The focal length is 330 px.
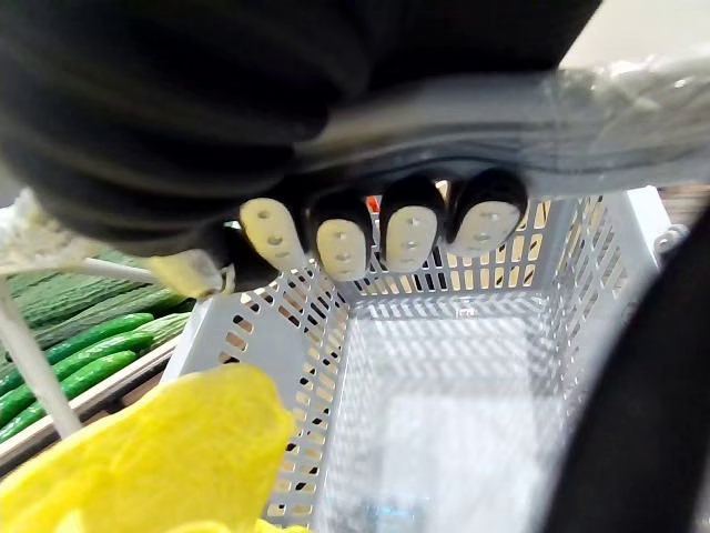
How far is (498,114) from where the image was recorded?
66mm

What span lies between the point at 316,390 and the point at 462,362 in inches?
5.48

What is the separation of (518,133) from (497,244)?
0.03 meters

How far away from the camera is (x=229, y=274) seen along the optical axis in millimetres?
97

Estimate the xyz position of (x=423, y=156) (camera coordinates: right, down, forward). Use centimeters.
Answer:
(1.7, -2.8, 7.5)

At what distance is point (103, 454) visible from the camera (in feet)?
0.29

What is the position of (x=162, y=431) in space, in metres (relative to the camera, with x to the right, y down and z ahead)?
(-0.051, 0.042, 0.094)

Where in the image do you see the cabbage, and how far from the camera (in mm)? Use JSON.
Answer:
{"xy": [145, 455], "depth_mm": 93}

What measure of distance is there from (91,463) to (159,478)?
18mm

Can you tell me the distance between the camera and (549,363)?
11.17 inches

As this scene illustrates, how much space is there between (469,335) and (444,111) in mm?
295

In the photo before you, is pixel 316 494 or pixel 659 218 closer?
pixel 659 218

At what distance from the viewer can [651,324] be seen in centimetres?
11.8

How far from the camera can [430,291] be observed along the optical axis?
35.6cm

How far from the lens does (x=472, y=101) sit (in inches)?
2.56

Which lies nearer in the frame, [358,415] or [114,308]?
[358,415]

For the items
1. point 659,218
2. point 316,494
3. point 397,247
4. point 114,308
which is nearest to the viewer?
point 397,247

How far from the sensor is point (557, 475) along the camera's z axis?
7.96 inches
